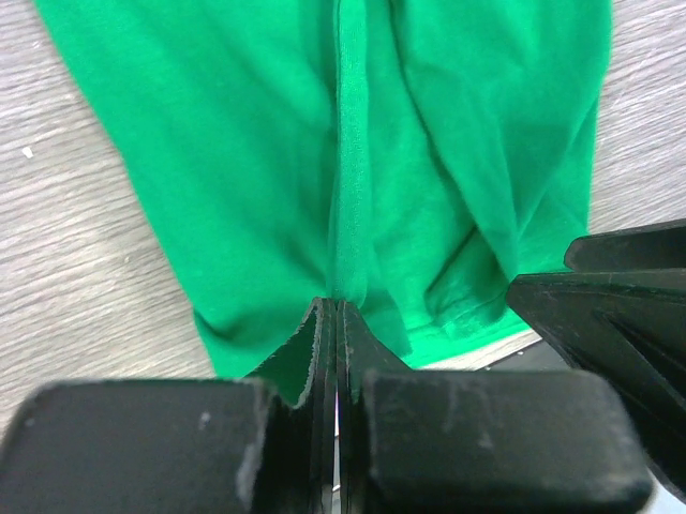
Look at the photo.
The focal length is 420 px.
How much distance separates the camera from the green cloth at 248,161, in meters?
0.159 meters.

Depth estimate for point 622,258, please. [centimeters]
16.2 centimeters.

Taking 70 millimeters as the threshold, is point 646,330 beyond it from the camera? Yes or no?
Yes.

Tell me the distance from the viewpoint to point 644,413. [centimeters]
12.9 centimeters.

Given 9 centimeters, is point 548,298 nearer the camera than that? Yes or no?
No.

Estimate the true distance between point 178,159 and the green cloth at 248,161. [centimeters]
2.5 centimeters.

